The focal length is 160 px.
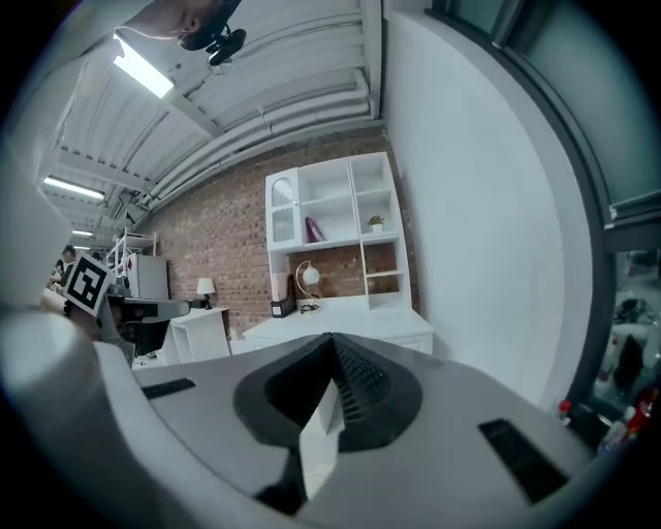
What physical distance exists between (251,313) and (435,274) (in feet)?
5.72

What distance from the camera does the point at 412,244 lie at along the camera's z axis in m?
1.29

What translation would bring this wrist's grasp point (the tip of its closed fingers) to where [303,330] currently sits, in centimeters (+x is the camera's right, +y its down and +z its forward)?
(-16.8, 35.0, 71.7)

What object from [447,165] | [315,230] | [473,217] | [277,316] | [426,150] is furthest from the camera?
[315,230]

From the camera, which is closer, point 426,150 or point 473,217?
point 473,217

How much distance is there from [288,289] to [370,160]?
1237 mm

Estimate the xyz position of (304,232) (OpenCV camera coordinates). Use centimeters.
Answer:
(-22.5, -19.2, 114.6)

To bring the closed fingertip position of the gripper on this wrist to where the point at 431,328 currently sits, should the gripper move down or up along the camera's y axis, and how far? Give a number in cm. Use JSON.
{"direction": "down", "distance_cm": 27.1}

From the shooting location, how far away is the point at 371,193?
105.7 cm

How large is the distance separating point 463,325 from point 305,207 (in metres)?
1.27

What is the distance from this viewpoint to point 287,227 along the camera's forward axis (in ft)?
3.77

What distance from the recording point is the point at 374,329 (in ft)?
2.41

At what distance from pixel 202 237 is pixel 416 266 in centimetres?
251.9

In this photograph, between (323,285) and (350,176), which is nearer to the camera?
(350,176)

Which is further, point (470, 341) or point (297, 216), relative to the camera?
point (297, 216)

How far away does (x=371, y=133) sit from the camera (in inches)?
54.66

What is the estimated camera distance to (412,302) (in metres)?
1.26

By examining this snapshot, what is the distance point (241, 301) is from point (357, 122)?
2.33 meters

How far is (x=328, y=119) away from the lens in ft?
4.11

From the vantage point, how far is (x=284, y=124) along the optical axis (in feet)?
4.05

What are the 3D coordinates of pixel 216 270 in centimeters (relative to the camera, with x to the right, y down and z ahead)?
(-143.8, 14.2, 163.9)

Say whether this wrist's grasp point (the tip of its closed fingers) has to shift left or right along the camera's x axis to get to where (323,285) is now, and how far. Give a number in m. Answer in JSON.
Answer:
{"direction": "left", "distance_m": 0.088}

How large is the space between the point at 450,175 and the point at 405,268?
614 millimetres

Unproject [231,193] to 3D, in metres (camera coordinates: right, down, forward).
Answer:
(-1.264, -0.801, 1.645)

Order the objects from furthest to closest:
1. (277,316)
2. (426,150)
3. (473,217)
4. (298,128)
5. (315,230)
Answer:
(298,128)
(315,230)
(277,316)
(426,150)
(473,217)

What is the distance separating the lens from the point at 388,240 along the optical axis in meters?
1.13

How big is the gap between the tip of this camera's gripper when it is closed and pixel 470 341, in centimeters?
81.5
